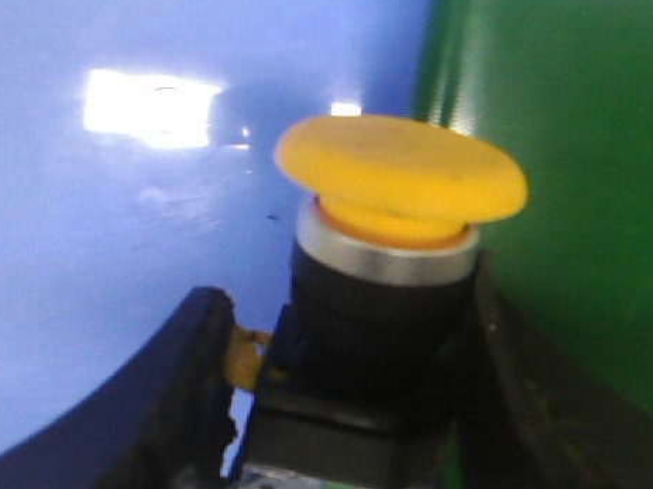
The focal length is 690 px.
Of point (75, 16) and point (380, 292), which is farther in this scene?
point (75, 16)

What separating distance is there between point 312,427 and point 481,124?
85mm

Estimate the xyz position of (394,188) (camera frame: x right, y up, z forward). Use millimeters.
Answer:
(11, 9, 110)

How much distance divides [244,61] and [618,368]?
0.142 m

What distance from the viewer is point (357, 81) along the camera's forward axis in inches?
8.85

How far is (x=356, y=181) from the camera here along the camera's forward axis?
111 mm

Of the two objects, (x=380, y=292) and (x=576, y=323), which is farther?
(x=576, y=323)

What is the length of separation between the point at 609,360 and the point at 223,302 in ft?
0.345

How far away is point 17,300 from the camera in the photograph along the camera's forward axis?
0.767 ft

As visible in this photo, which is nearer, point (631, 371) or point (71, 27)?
point (631, 371)

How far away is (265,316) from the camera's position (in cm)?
23.9

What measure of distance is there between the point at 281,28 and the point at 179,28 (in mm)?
33

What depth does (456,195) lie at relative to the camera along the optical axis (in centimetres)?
11.1

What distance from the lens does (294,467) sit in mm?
116

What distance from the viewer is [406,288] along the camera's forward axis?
0.111 meters

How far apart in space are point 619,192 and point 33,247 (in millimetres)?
179

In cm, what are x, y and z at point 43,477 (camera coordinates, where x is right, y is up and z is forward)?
(-2.7, -2.2, 7.0)

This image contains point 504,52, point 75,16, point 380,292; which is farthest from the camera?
point 75,16

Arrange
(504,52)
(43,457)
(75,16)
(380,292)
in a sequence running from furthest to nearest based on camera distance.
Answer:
(75,16), (504,52), (380,292), (43,457)

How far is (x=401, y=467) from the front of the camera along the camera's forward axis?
0.380ft

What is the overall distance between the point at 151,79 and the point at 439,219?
143 mm

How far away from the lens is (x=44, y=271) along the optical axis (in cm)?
23.3

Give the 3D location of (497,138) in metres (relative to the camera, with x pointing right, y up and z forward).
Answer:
(0.041, 0.025, 0.163)
